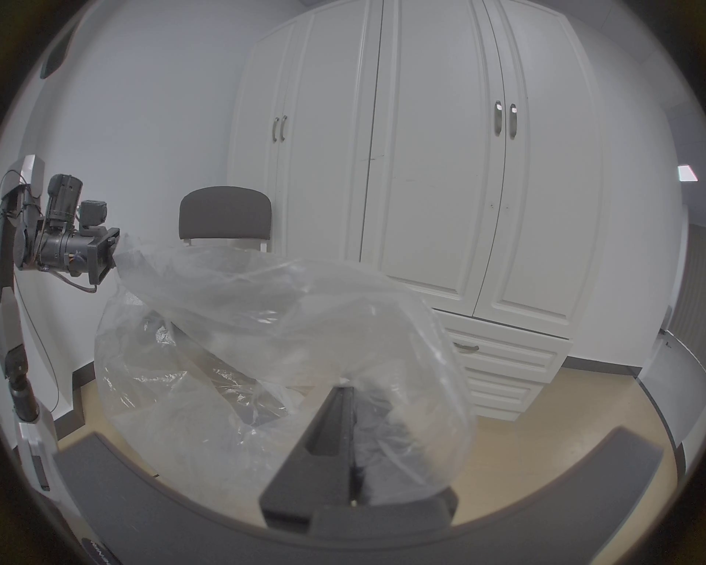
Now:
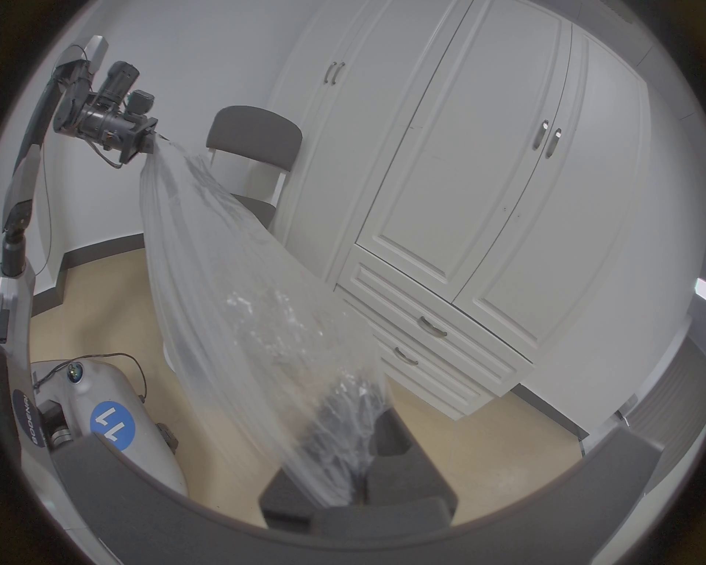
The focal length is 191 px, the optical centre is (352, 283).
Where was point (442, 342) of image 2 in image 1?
[477, 356]
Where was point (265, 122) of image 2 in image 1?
[229, 198]
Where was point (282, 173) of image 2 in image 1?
[263, 243]
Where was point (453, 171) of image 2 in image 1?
[428, 188]
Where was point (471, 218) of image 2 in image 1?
[463, 228]
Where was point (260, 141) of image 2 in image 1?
[231, 219]
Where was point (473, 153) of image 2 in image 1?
[441, 164]
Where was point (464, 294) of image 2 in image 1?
[482, 302]
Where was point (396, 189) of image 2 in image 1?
[380, 225]
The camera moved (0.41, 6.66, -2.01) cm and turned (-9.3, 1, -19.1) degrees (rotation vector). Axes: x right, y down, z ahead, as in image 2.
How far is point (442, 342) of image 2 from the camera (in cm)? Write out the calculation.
Same point in image 1: (477, 356)
Lens distortion: too large to triangulate
Depth ≈ 61.4 cm
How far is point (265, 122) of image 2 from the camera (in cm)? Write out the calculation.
Same point in image 1: (229, 198)
Lens distortion: too large to triangulate
Depth ≈ 56.6 cm
